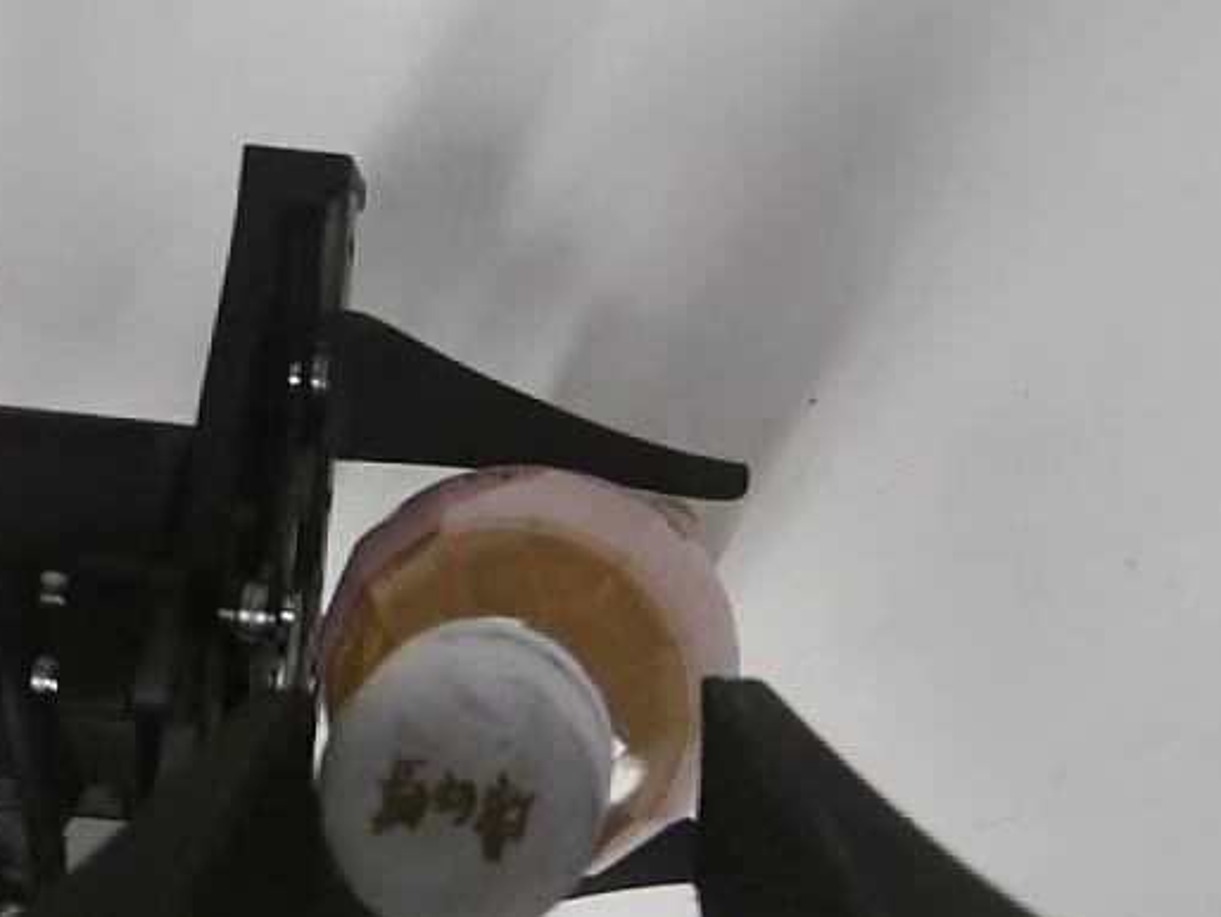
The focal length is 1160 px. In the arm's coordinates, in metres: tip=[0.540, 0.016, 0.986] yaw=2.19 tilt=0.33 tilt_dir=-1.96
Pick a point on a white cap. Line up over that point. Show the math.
White cap: pixel (464, 770)
Spot straight below the gripper: (509, 771)
Offset right in the image ≈ -0.004 m
Offset up in the image ≈ 0.001 m
Image right, in the arm's axes = (cos(yaw), sin(yaw)) = (cos(2.19), sin(2.19)) = (-0.580, 0.814)
Image up, in the arm's axes = (-sin(yaw), cos(yaw)) = (-0.814, -0.580)
Move = offset right × image right + offset up × image up = -0.004 × (-0.580, 0.814) + 0.001 × (-0.814, -0.580) = (0.002, -0.004) m
Goal = tip + move = (0.540, 0.016) + (0.002, -0.004) = (0.542, 0.012) m
Length of the move = √(0.002² + (-0.004)²) = 0.004 m
Lined up to begin with (within 0.02 m)? 0.004 < 0.02, so yes
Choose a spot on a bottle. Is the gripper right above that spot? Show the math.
Bottle: pixel (523, 635)
Spot straight below the gripper: (509, 771)
Offset right in the image ≈ 0.000 m
Offset up in the image ≈ 0.011 m
Image right, in the arm's axes = (cos(yaw), sin(yaw)) = (cos(2.19), sin(2.19)) = (-0.580, 0.814)
Image up, in the arm's axes = (-sin(yaw), cos(yaw)) = (-0.814, -0.580)
Move = offset right × image right + offset up × image up = 0.000 × (-0.580, 0.814) + 0.011 × (-0.814, -0.580) = (-0.009, -0.006) m
Goal = tip + move = (0.540, 0.016) + (-0.009, -0.006) = (0.531, 0.010) m
Length of the move = √((-0.009)² + (-0.006)²) = 0.011 m
Lined up (within 0.02 m)? 0.011 < 0.02, so yes
